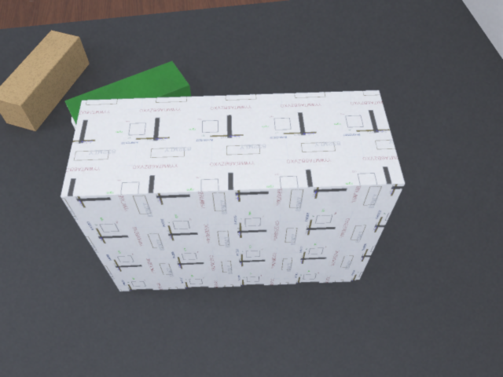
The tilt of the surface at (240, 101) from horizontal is 0°.
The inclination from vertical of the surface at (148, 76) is 90°.
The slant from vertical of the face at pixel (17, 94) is 90°.
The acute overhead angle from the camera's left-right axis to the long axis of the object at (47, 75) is 71°.
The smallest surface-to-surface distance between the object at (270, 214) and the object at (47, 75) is 191 mm.
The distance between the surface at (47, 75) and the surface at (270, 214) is 407 mm.
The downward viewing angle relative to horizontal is 56°.
